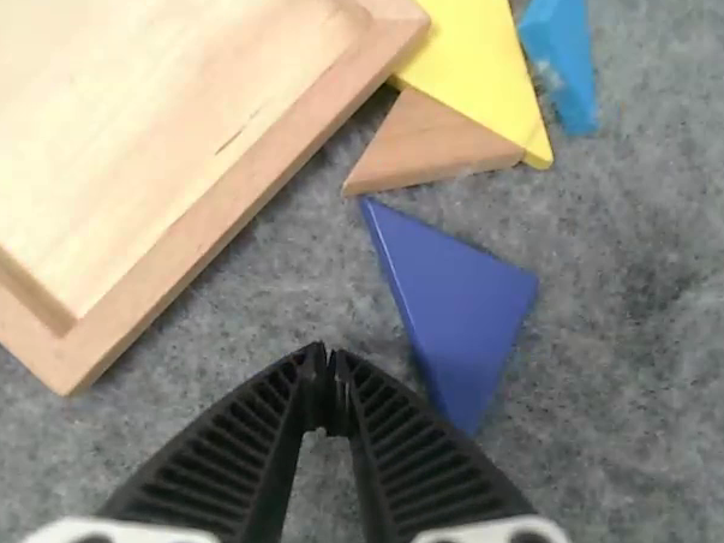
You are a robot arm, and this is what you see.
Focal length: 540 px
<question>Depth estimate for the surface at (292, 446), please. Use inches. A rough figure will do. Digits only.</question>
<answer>4</answer>
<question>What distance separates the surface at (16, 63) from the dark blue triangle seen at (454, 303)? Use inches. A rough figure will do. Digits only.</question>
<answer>5</answer>
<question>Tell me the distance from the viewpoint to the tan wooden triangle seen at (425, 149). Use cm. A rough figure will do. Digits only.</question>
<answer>13</answer>
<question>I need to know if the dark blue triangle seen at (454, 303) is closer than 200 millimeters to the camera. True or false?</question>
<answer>true</answer>
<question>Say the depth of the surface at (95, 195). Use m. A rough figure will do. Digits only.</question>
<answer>0.13</answer>
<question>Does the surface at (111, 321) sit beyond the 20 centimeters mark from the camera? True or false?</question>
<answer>false</answer>
